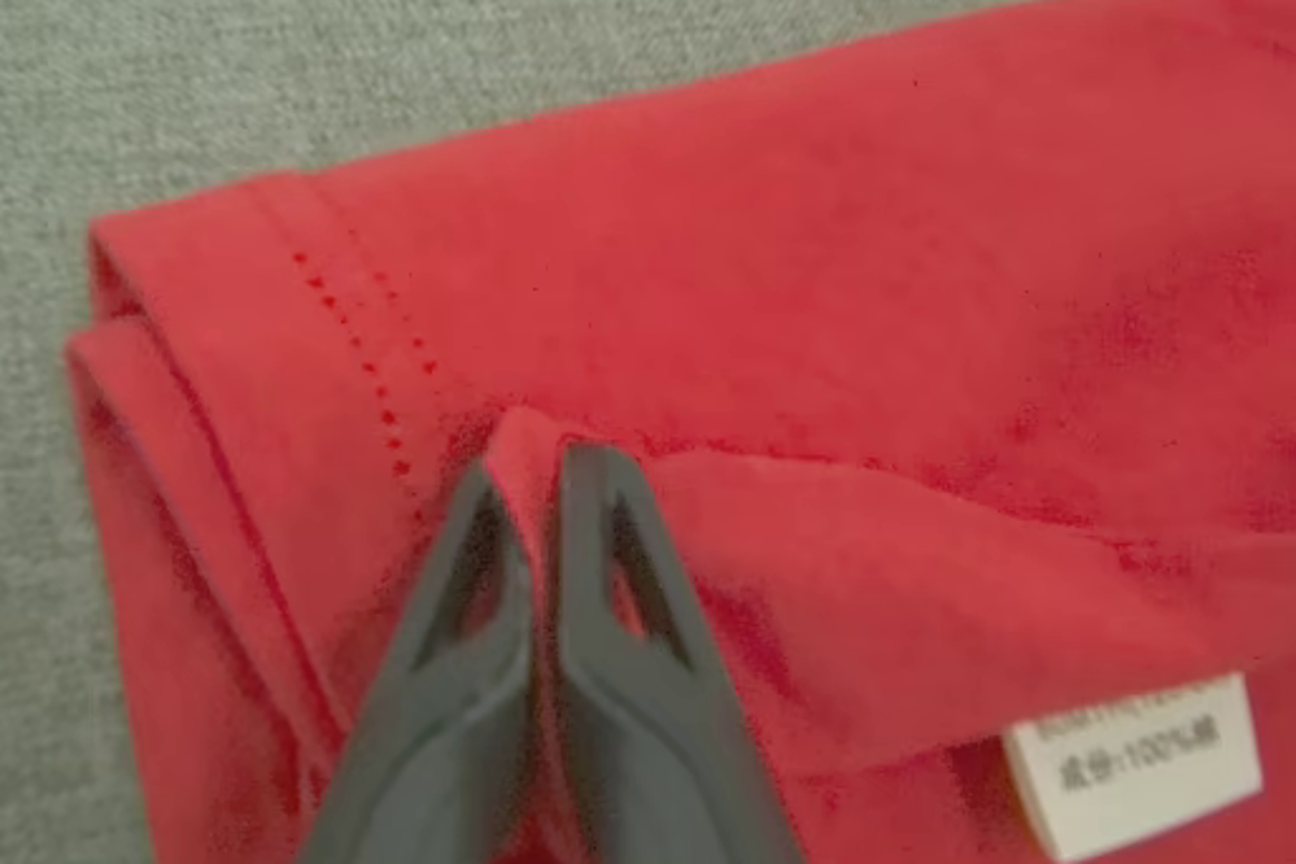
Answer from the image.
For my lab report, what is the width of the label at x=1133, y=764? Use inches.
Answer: 0.5 inches
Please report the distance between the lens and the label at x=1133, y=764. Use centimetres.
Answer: 10.6 centimetres
